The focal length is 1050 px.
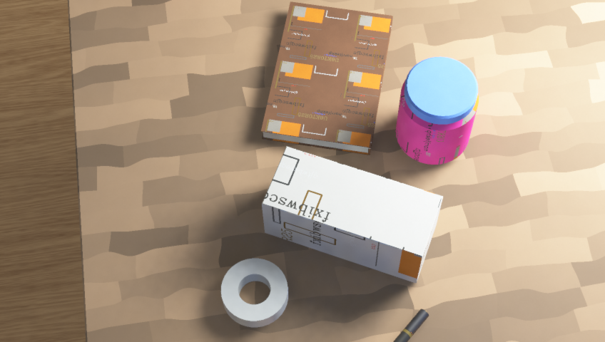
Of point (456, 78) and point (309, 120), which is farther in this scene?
point (309, 120)

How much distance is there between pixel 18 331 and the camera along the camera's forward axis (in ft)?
6.644

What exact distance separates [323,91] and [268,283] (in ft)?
0.740

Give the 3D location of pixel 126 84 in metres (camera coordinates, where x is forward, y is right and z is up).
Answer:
(1.162, -0.194, 0.096)

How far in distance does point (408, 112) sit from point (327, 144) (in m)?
0.108

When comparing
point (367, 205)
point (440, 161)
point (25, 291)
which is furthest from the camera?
point (25, 291)

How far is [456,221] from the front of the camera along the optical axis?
3.543 ft

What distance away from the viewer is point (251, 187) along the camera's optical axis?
110.1cm

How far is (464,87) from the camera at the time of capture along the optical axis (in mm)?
1039

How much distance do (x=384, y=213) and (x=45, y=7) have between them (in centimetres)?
157.3

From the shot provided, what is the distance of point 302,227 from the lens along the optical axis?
40.54 inches

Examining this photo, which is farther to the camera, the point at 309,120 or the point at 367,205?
the point at 309,120

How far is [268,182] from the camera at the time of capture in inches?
43.44

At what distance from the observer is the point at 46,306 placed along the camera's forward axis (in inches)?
80.62

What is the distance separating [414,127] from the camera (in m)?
1.054

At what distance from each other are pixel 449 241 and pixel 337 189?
136 mm

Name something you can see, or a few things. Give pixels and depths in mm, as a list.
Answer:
- book (328, 78): 1141 mm
- box (351, 214): 1009 mm

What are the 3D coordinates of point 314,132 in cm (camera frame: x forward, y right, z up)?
(111.0, 1.2, 4.0)
